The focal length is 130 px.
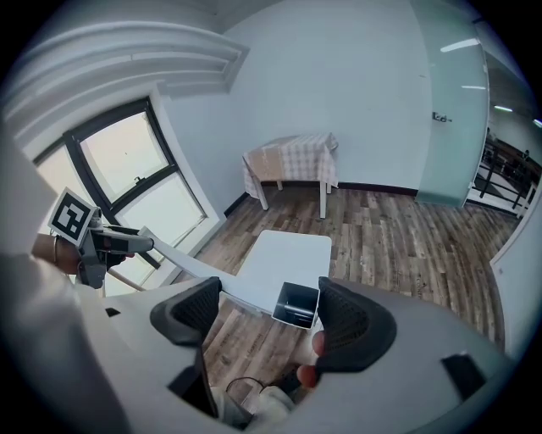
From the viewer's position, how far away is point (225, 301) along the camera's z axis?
2.815ft

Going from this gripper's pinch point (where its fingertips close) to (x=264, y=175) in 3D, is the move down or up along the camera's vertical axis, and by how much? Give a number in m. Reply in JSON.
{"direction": "up", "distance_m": 0.450}

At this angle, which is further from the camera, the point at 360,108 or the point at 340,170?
the point at 340,170

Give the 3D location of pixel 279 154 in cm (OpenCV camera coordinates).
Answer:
(7.5, -51.5, 103.2)

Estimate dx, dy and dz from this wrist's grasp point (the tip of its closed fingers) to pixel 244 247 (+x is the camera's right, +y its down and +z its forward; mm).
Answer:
(-252, 265, 1153)

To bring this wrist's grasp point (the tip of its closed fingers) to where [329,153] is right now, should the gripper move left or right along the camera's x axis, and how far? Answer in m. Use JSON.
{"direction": "right", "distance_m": 0.430}

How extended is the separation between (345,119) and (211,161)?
62.70 inches

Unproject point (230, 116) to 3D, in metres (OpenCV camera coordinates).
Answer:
(-0.553, -1.388, 1.511)

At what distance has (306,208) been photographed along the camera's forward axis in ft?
4.86

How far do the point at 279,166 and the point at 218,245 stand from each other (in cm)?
104.2

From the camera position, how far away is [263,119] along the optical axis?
4.788 ft

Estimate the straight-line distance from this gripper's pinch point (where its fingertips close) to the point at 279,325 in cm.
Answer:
85.4

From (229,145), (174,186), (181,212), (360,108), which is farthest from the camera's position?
(229,145)

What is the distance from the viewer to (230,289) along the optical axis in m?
0.09

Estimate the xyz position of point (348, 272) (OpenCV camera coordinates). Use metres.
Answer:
(0.569, 0.415, 0.810)

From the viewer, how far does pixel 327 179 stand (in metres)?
0.95

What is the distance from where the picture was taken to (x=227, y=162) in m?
1.62

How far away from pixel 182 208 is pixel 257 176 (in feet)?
3.46

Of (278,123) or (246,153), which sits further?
(278,123)

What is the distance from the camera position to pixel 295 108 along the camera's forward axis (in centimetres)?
122.4

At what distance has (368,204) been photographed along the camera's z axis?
49.79 inches

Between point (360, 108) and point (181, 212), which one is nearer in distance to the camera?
point (360, 108)

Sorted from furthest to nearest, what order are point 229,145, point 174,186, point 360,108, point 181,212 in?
point 229,145
point 181,212
point 174,186
point 360,108

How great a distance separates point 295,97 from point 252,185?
1.13m

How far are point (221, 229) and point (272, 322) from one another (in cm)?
120.7

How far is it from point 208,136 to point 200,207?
2.963ft

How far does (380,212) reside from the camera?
3.717ft
